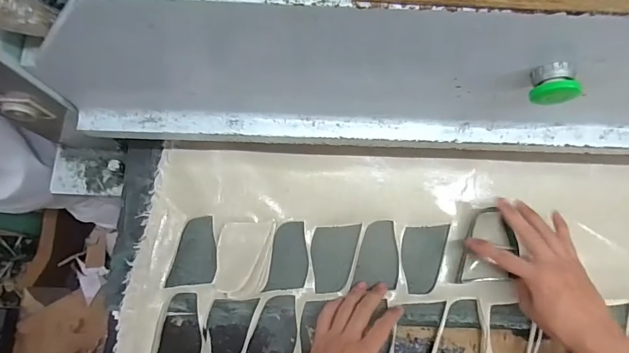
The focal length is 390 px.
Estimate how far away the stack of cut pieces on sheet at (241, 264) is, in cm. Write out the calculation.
Edge pixels: (248, 222), (237, 299)
True size: about 10.1 cm
Size in pixels = sqrt((248 - 237)^2 + (299 - 222)^2) = 78 px
Distance from the camera = focal length * true size / size in pixels = 390 * 10.1 / 78 = 50.5 cm
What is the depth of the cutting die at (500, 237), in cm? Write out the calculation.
Edge pixels: (489, 207), (489, 280)
True size: about 9.3 cm
Size in pixels = 280 - 207 = 73 px
Distance from the camera = focal length * true size / size in pixels = 390 * 9.3 / 73 = 49.7 cm
